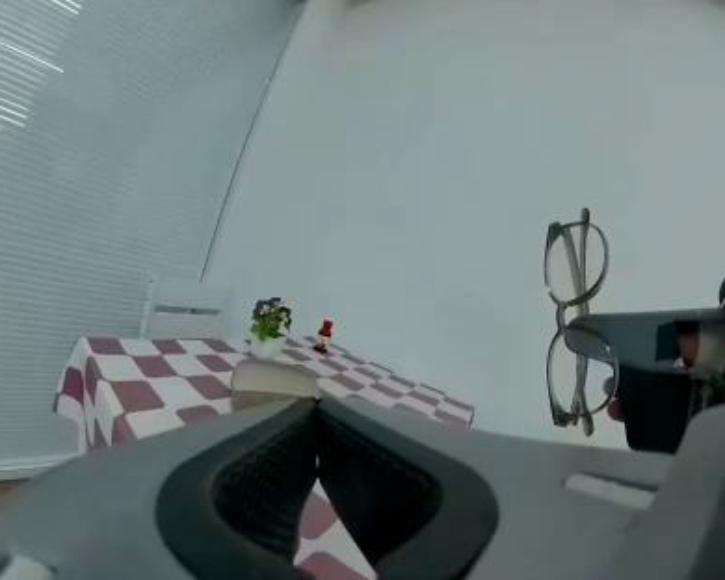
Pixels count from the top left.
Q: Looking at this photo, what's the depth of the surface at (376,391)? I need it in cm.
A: About 70.1cm
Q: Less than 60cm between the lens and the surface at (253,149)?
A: No
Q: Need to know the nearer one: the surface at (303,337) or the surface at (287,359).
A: The surface at (287,359)
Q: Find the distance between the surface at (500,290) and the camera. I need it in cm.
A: About 83.4cm
